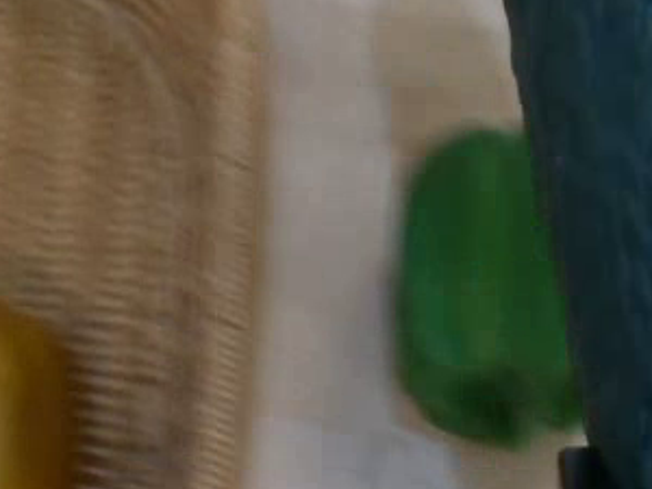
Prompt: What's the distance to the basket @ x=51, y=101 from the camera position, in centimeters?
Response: 46.1cm, roughly.

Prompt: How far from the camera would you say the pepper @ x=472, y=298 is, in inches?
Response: Estimated at 13.3in.

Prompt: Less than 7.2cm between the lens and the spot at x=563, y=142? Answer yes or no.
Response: No

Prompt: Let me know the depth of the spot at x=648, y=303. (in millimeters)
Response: It's about 154mm away.

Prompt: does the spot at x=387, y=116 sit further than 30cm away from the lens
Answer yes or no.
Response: Yes

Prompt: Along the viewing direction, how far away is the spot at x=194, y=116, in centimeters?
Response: I'd estimate 43.4cm.

